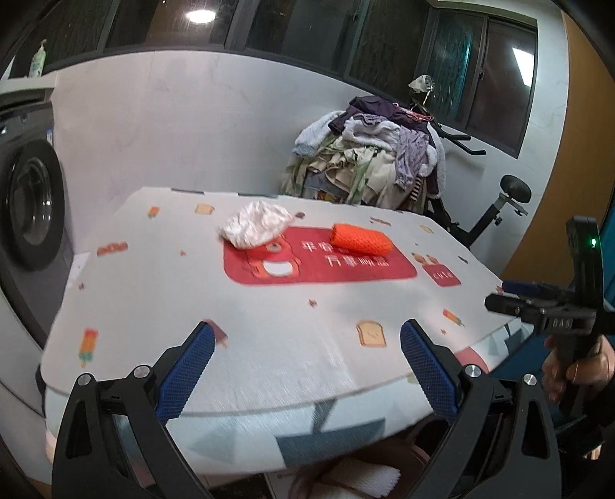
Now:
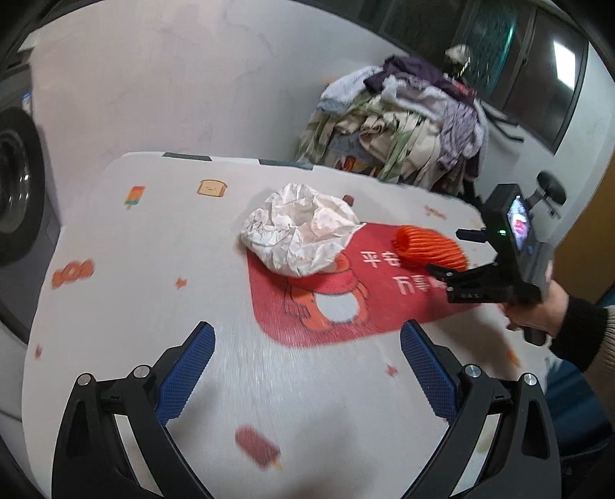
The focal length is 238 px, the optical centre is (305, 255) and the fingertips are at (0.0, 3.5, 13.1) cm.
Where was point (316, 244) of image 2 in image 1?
[263, 232]
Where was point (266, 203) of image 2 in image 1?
[236, 213]
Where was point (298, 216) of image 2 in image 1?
[256, 219]
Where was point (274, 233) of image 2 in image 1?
[239, 227]
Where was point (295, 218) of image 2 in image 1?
[254, 221]
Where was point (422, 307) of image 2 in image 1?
[346, 274]
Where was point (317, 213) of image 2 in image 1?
[265, 215]
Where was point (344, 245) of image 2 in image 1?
[280, 231]
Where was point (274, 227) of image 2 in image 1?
[240, 225]
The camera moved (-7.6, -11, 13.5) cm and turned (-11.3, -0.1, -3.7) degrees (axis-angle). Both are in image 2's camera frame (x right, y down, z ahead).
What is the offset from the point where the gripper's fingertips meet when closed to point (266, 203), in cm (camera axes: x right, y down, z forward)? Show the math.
In image 1: (236, 213)
Lens distortion: small
With the camera's turn undone = (236, 213) rotated by (11.3, 0.1, 3.7) degrees = (237, 157)
Shift in y = 157 − 203 = -46 px
Pixels from centre = 157 − 255 = -98 px
Depth = (focal length × move down − pixels from centre × move ahead) / shift = (238 × (-11) − (-98) × 13.5) / (-46) = (-2618 − (-1323)) / (-46) = -1295 / (-46) = 28.2 cm
Right of the camera ≈ -4.8 cm
Down from the camera ≈ -6.4 cm
Offset = (right, down, depth) − fingertips = (-4.8, -6.4, 28.2) − (0.0, 3.5, 13.1) = (-4.8, -9.9, 15.1) cm
Between the fingers? no
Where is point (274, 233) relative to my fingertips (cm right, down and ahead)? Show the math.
In image 1: (239, 227)
Lens distortion: small
With the camera's turn undone = (239, 227) rotated by (11.3, 0.1, 3.7) degrees = (240, 173)
Shift in y = 173 − 233 = -60 px
Pixels from centre = 173 − 255 = -82 px
Depth = (focal length × move down − pixels from centre × move ahead) / shift = (238 × (-11) − (-82) × 13.5) / (-60) = (-2618 − (-1107)) / (-60) = -1511 / (-60) = 25.2 cm
Right of the camera = (x − centre x) × depth / focal length = (274 − 305) × 25.2 / 238 = -3.3 cm
Down from the camera = (y − centre y) × depth / focal length = (233 − 255) × 25.2 / 238 = -2.3 cm
Offset = (right, down, depth) − fingertips = (-3.3, -2.3, 25.2) − (0.0, 3.5, 13.1) = (-3.3, -5.8, 12.1) cm
Between the fingers? no
